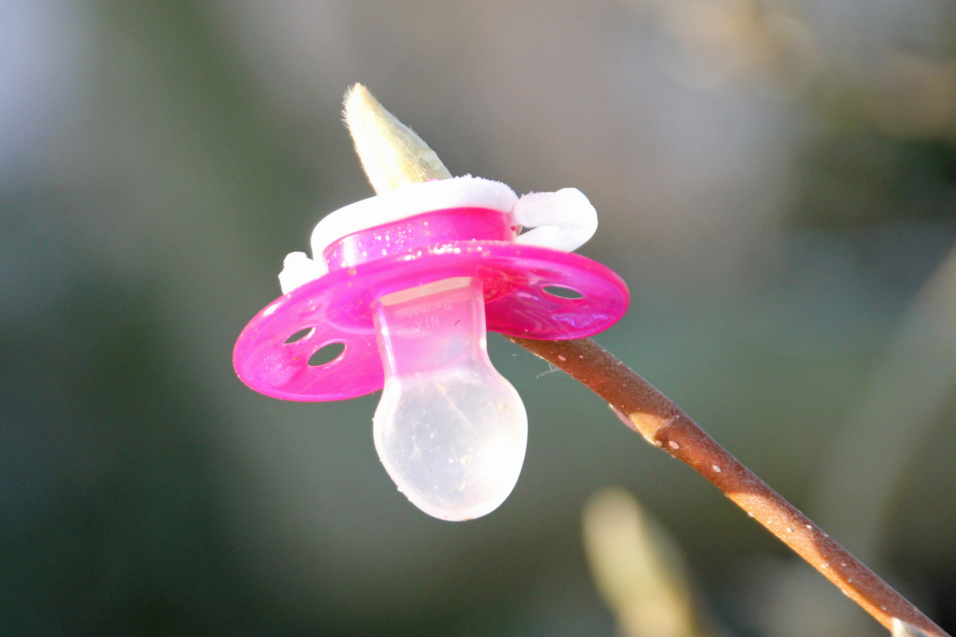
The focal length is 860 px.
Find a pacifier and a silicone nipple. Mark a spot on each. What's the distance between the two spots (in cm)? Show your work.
Pacifier: pixel (433, 325), depth ≈ 9.5 cm
Silicone nipple: pixel (445, 403), depth ≈ 9.2 cm
Gap in the image plane ≈ 0.8 cm
Depth gap = 9.5 - 9.2 = 0.3 cm
Straight-line distance = √(gap in the image plane² + depth gap²) = √(0.8² + 0.3²) = 0.9 cm
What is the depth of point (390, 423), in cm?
9.1
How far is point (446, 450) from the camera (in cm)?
9.1
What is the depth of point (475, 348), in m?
0.095
